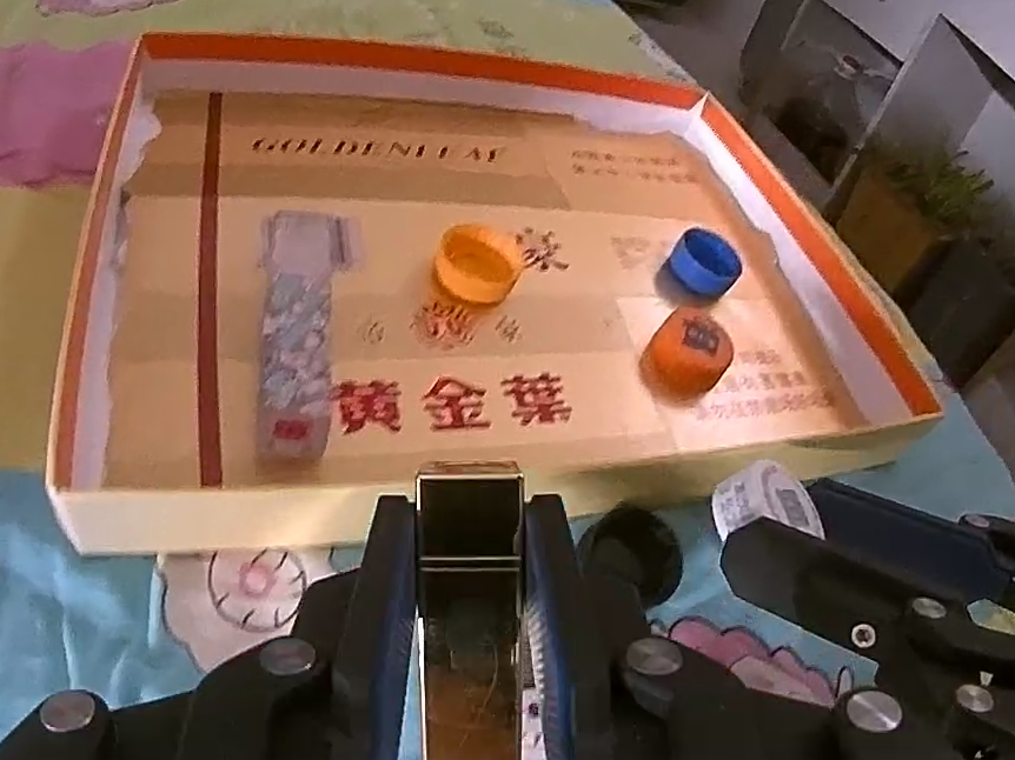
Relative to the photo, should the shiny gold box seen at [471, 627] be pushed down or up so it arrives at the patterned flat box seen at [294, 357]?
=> up
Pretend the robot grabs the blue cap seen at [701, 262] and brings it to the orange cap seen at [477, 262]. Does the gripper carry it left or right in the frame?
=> left
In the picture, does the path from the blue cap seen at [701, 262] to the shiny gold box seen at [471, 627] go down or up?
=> down
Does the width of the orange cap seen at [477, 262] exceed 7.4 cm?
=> no
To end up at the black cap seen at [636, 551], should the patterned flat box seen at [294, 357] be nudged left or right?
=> right
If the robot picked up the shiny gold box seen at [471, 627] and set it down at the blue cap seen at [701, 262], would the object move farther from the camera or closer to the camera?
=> farther
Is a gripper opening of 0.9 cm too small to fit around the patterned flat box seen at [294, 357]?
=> yes
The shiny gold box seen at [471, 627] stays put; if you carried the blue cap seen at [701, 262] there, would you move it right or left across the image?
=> left
